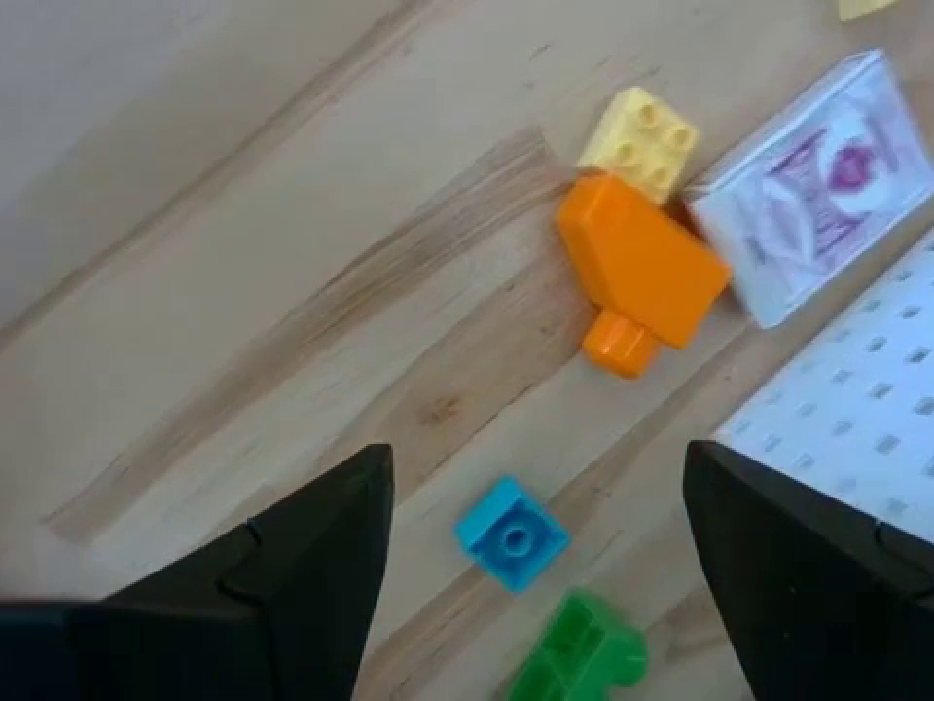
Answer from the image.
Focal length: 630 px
Using top-left origin pixel coordinates, which of the green block at (588, 659) or the yellow block at (645, 139) has the maximum vertical coordinate? -> The green block
If someone wants to set a spoon beside the yellow block at (645, 139) on the side opposite the gripper, which side, right or left, in the camera's view should they use? -> Right
Starting from the middle of the photo, should the arm slide right or left to touch the yellow block at (645, 139)? -> Right
